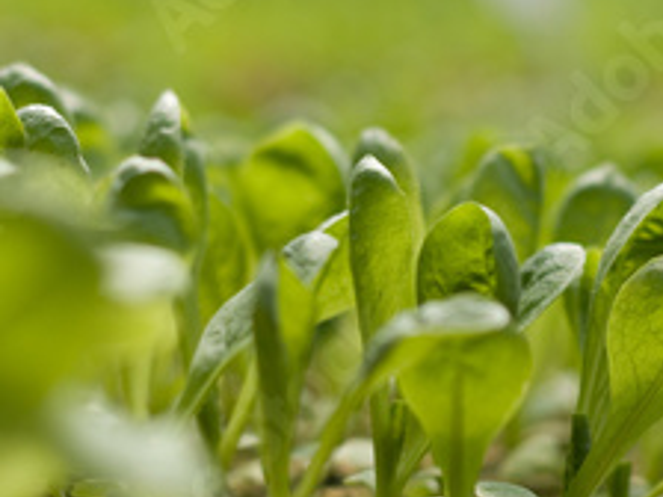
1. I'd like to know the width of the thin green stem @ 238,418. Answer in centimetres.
0.3 centimetres
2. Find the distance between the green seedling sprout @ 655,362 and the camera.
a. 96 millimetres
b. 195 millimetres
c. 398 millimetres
c
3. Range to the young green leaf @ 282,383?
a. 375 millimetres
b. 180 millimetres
a
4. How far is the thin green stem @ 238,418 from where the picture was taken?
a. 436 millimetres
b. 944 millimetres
a
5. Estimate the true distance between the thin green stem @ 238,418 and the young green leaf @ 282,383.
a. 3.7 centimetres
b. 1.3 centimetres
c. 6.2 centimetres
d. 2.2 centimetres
c
